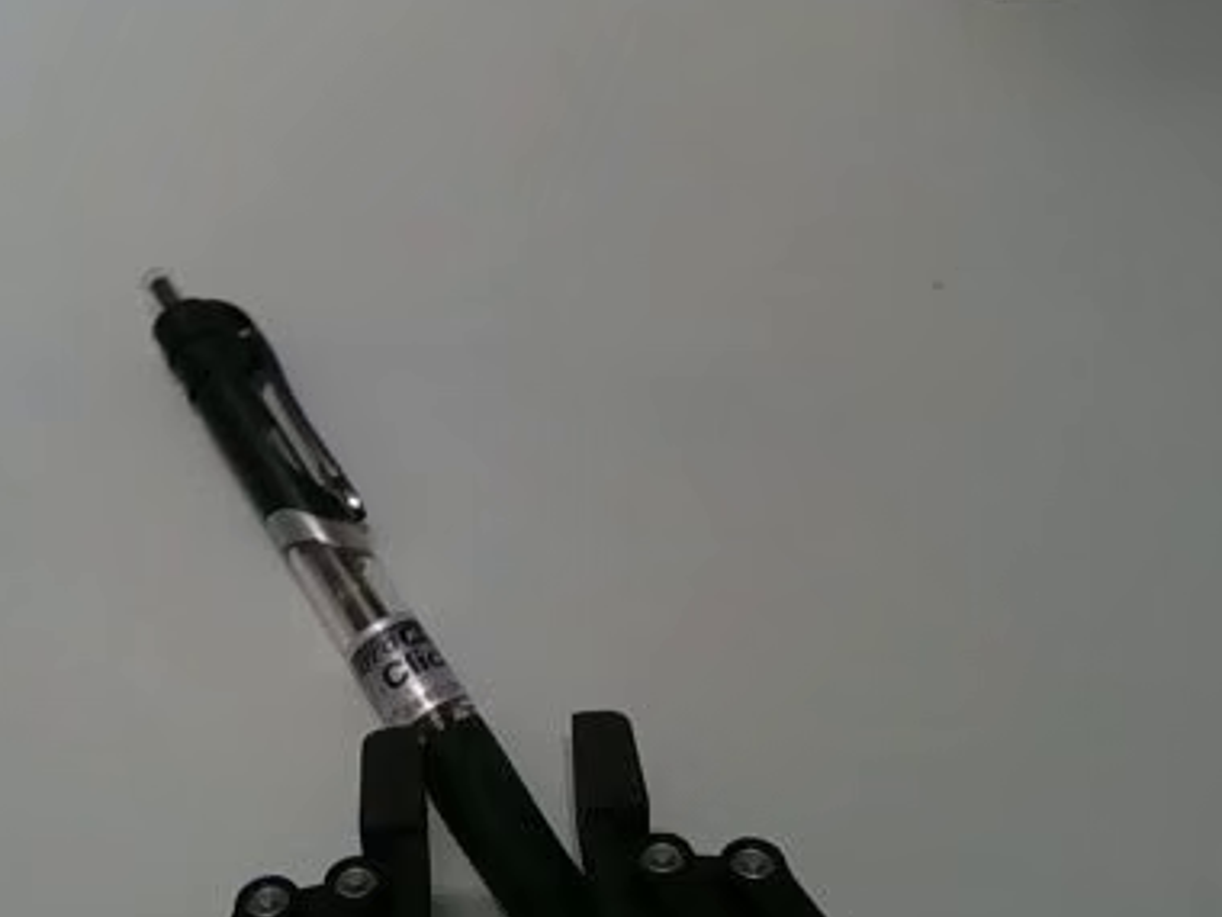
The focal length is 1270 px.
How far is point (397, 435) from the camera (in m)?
0.206
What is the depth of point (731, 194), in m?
0.232
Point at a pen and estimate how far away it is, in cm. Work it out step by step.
Pixel: (233, 378)
Edges: (346, 654), (412, 615)
Size in pixels = sqrt((412 - 346)^2 + (654 - 615)^2) = 77 px
True size: about 1.1 cm
Depth = focal length * true size / size in pixels = 1270 * 1.1 / 77 = 18.1 cm
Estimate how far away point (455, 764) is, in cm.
17.6
